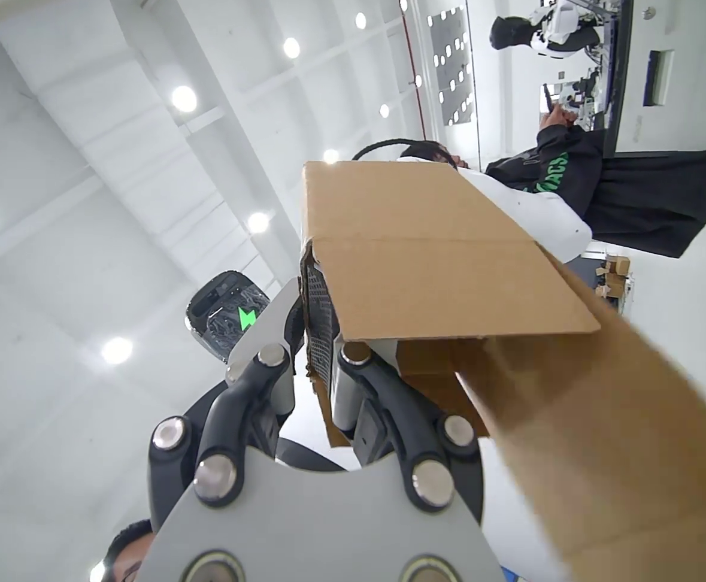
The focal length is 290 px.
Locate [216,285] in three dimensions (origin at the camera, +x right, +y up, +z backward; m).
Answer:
(-0.265, 0.007, -0.522)

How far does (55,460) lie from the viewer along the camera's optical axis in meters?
2.319

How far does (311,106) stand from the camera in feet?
13.451

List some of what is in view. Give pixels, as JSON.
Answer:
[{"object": "carton", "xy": [438, 259]}]

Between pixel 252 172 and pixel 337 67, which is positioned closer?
pixel 252 172

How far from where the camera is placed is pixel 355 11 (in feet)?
14.318

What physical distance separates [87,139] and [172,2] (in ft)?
5.664

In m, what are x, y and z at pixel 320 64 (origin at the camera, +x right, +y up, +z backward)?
(-0.501, 3.355, -4.062)

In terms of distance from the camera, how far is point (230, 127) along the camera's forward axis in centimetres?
320.3

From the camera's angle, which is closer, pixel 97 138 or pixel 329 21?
pixel 97 138

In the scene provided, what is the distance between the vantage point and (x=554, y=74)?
549.6cm

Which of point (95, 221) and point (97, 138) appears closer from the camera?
point (97, 138)

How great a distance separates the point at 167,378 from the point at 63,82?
111.68 inches

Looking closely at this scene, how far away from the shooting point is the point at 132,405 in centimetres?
279.7

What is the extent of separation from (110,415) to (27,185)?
2243mm

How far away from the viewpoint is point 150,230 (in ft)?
8.173

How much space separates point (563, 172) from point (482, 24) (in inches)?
267.83

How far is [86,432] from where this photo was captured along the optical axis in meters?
2.494
